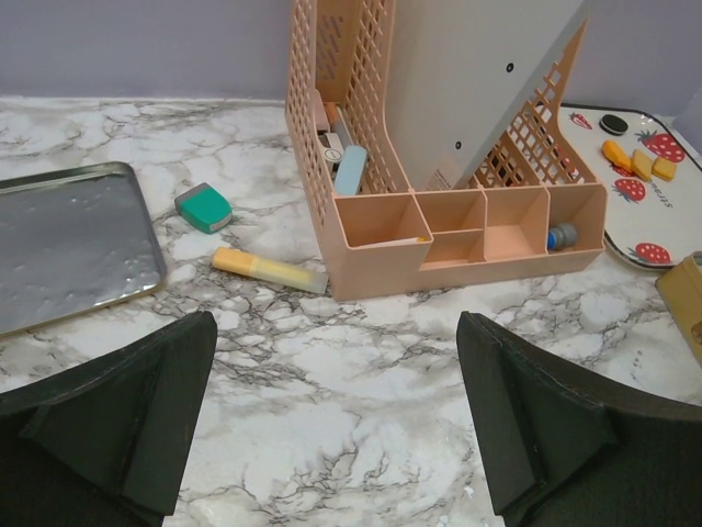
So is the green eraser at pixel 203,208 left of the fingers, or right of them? In the photo, the green eraser at pixel 203,208 is found to the left of the gripper.
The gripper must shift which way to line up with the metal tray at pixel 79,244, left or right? To bring the tool in line with the metal tray at pixel 79,244, nudge it left.
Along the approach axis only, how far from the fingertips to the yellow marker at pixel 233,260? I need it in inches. Along the gripper's pointing direction, the yellow marker at pixel 233,260 lies ahead of the fingertips by 8.0in.
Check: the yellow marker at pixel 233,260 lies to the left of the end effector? Yes.
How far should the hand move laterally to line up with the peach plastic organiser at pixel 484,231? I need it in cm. Measured left/right from the fingertips, the peach plastic organiser at pixel 484,231 sits 14.4cm right.
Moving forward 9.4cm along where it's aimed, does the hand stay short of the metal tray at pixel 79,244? Yes.
